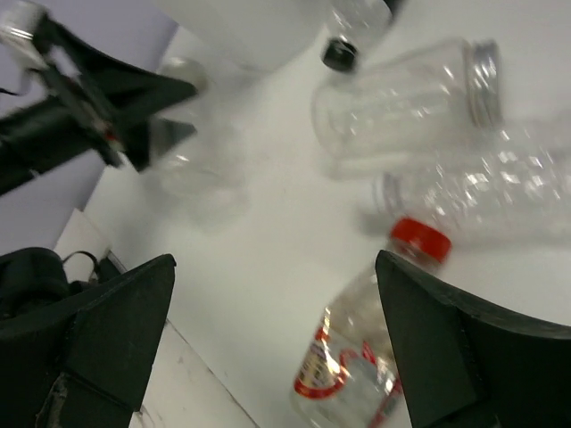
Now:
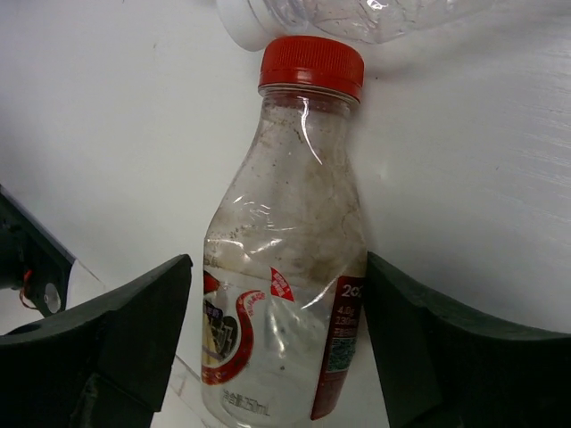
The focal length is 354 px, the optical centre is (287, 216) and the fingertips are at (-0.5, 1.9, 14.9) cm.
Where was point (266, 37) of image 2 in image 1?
[379, 214]
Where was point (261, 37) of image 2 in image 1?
[376, 214]
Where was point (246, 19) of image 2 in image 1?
[371, 203]
